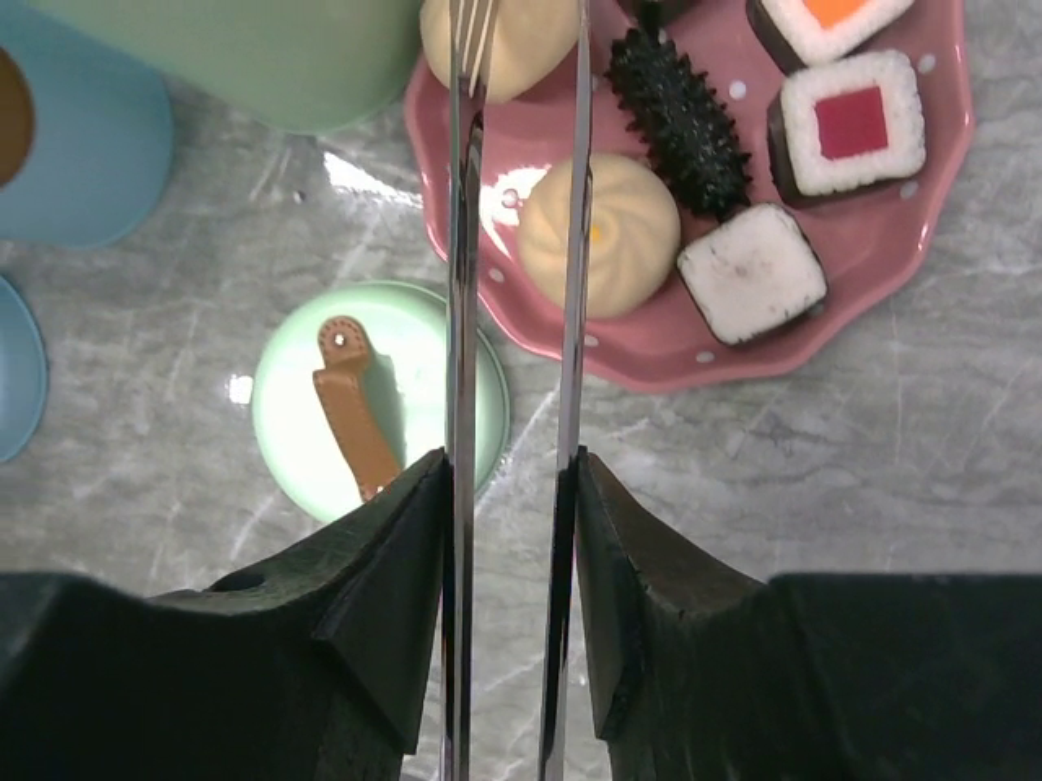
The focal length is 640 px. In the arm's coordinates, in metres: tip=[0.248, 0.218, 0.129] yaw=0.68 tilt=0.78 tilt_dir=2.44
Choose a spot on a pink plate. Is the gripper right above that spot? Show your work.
Pink plate: at (702, 353)
Where the gripper would land: (577, 397)
Gap right in the picture ≈ 0.049 m
Gap up in the picture ≈ 0.019 m
Picture right, in the arm's axes = (cos(yaw), sin(yaw)) = (cos(0.68), sin(0.68)) = (0.778, 0.629)
Picture up, in the arm's axes = (-sin(yaw), cos(yaw)) = (-0.629, 0.778)
Move = gap right · picture right + gap up · picture up = 0.049 · (0.778, 0.629) + 0.019 · (-0.629, 0.778) = (0.026, 0.046) m
Target = tip + move = (0.248, 0.218) + (0.026, 0.046) = (0.274, 0.264) m
Length of the move = √(0.026² + 0.046²) = 0.053 m
Lined up (within 0.02 m)? 0.053 ≥ 0.02, so no
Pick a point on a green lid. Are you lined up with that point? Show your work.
Green lid: at (383, 401)
Where the gripper would land: (577, 397)
Gap right in the picture ≈ -0.073 m
Gap up in the picture ≈ 0.000 m
Picture right, in the arm's axes = (cos(yaw), sin(yaw)) = (cos(0.68), sin(0.68)) = (0.778, 0.629)
Picture up, in the arm's axes = (-sin(yaw), cos(yaw)) = (-0.629, 0.778)
Move = gap right · picture right + gap up · picture up = -0.073 · (0.778, 0.629) + 0.000 · (-0.629, 0.778) = (-0.057, -0.046) m
Target = tip + move = (0.248, 0.218) + (-0.057, -0.046) = (0.191, 0.172) m
Length of the move = √((-0.057)² + (-0.046)²) = 0.073 m
Lined up (within 0.02 m)? 0.073 ≥ 0.02, so no
